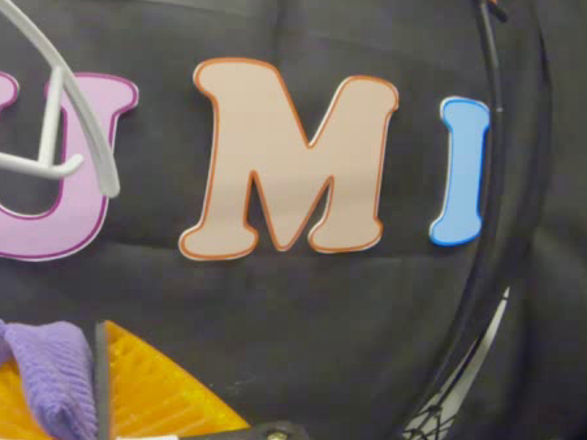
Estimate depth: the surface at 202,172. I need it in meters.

Close to 0.532m.

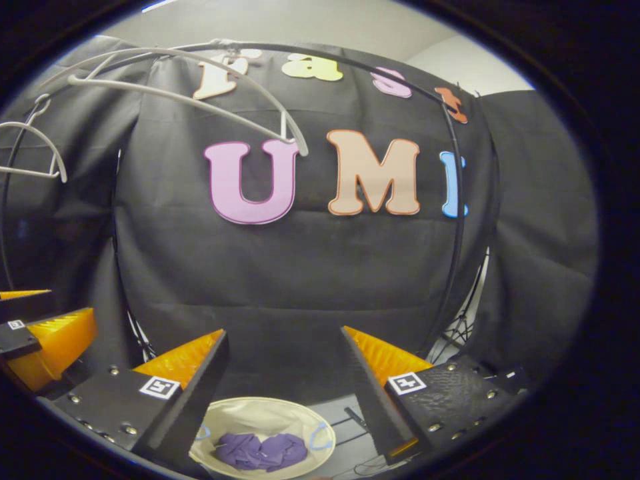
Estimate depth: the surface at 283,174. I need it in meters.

Close to 0.596m.

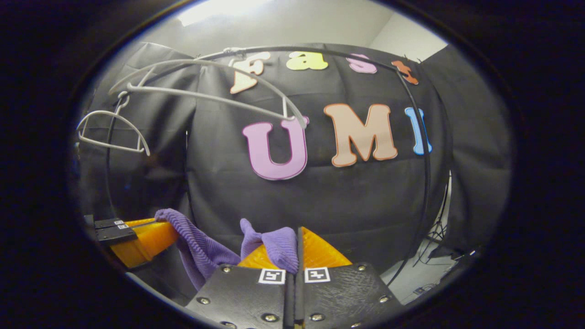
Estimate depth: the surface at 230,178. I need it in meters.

Close to 0.602m.

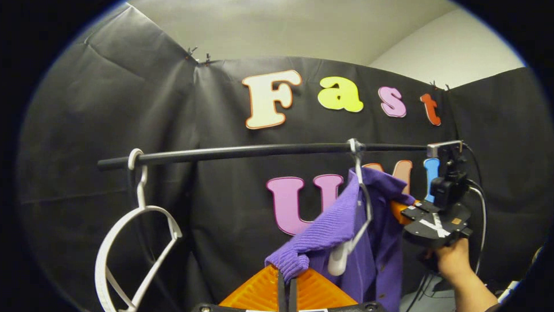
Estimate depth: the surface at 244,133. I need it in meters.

Close to 0.734m.

